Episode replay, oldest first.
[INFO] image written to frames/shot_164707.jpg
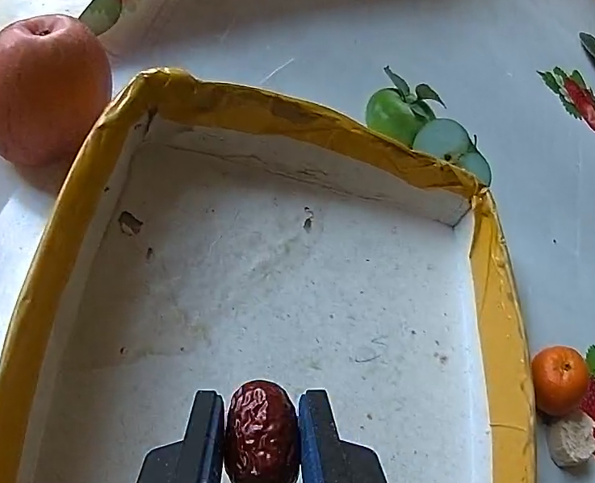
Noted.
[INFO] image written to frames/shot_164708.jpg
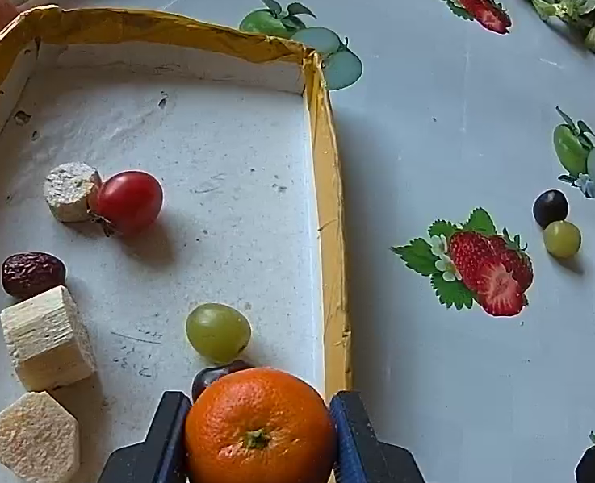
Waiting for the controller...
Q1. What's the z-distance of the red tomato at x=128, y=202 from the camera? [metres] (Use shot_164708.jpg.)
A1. approximately 0.213 m

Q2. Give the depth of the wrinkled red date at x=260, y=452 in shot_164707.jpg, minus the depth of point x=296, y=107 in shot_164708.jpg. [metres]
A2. -0.198 m

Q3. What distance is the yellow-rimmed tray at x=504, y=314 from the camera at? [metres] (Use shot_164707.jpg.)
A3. approximately 0.211 m

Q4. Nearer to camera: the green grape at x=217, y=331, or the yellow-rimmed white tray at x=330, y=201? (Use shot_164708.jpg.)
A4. the green grape

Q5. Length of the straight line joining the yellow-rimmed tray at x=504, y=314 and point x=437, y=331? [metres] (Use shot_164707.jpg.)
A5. approximately 0.035 m

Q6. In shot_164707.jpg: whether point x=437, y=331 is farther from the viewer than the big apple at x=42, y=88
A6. yep

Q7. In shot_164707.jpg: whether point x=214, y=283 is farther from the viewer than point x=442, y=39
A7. nope

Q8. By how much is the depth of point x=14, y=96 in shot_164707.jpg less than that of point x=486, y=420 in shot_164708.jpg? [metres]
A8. 0.039 m

